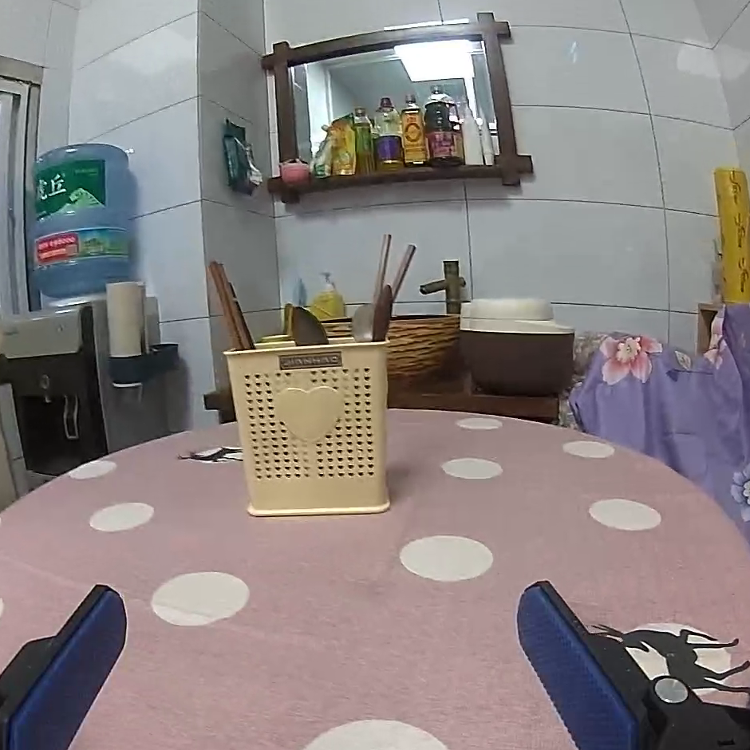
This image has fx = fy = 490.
Which one is farther, camera-wise: the basket near (309, 406) or the pink polka-dot cloth?
The basket.
is the basket near (309, 406) thinner than 0.09 m across
No.
what is distance between the pink polka-dot cloth near (321, 748) and the basket near (309, 406)
0.285 m.
